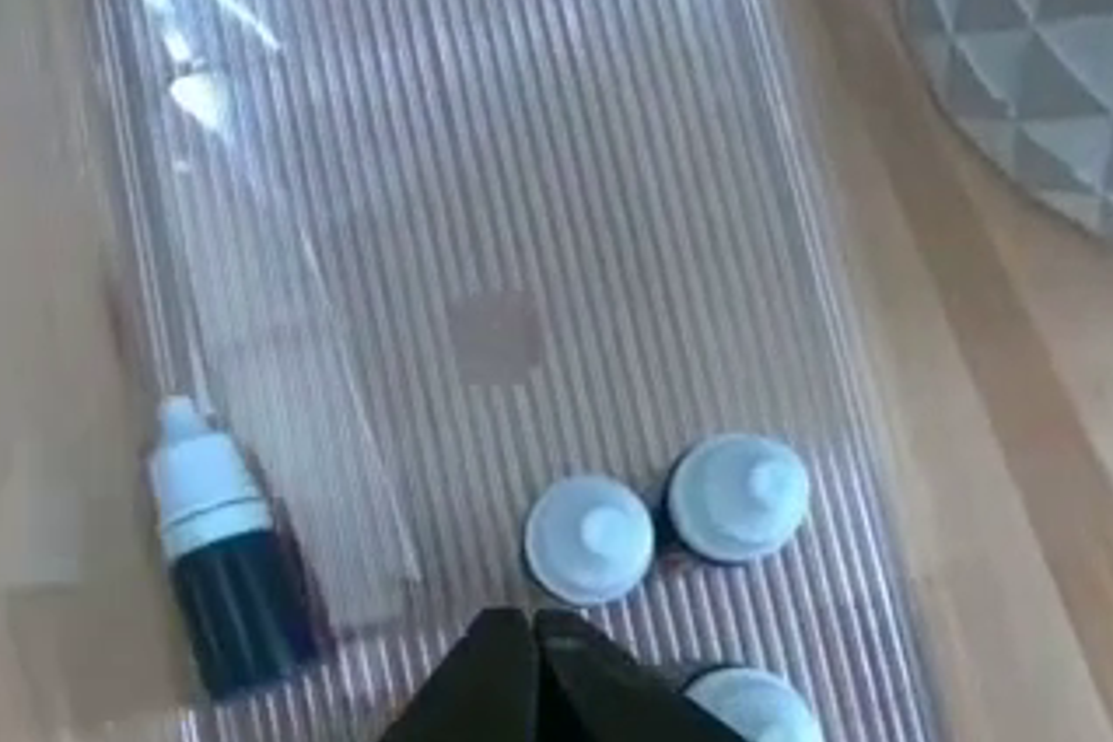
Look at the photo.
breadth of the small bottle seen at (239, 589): 1.7 cm.
